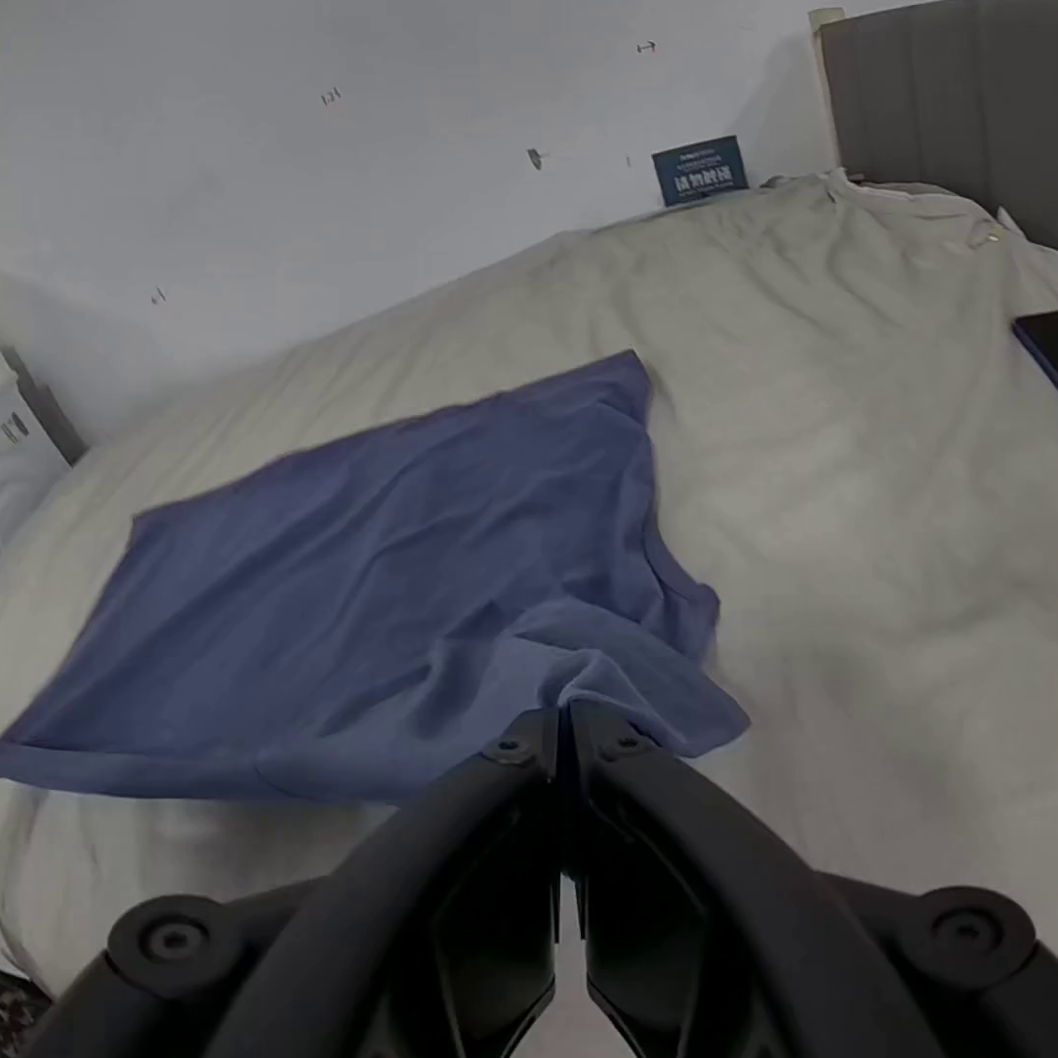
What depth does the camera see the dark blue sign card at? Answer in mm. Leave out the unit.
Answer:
998
